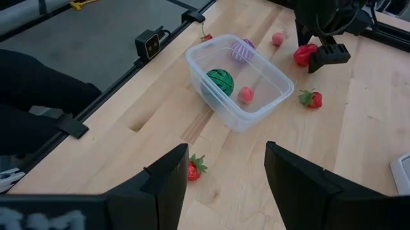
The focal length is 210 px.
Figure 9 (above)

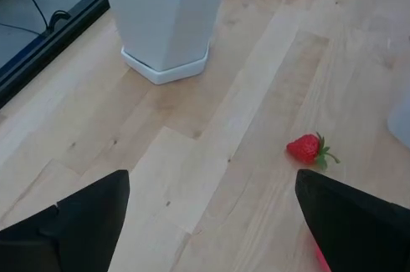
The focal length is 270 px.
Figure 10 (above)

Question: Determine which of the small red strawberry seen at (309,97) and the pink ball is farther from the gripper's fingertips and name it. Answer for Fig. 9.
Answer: the small red strawberry

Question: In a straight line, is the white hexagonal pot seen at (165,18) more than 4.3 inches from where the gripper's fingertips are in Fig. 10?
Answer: yes

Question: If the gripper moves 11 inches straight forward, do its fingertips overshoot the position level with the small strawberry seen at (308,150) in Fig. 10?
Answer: yes

